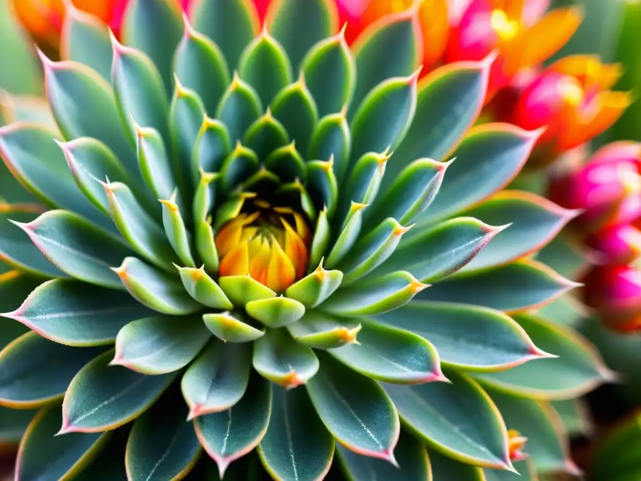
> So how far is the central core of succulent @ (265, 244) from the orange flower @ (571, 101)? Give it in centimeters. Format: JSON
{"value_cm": 8.1}
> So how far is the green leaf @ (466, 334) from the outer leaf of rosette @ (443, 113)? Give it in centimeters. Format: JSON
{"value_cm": 4.9}
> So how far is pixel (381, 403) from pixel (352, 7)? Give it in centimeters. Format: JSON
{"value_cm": 9.5}
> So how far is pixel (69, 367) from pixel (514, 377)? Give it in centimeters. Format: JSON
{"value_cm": 9.7}
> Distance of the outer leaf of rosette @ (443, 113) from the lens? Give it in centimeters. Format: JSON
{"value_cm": 20.1}
